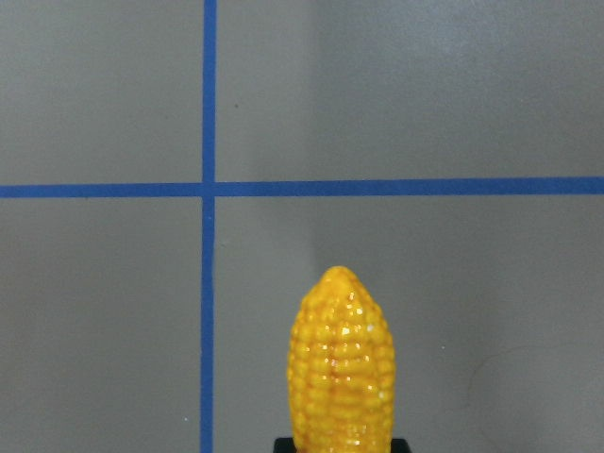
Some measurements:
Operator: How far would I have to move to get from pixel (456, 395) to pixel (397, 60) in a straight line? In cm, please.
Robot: 21.2 centimeters
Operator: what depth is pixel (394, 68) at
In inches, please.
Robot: 10.8 inches
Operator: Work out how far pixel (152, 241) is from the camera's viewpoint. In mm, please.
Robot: 320 millimeters
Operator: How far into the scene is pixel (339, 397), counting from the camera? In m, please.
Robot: 0.168 meters
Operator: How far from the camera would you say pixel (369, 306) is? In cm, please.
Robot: 18.4 centimeters
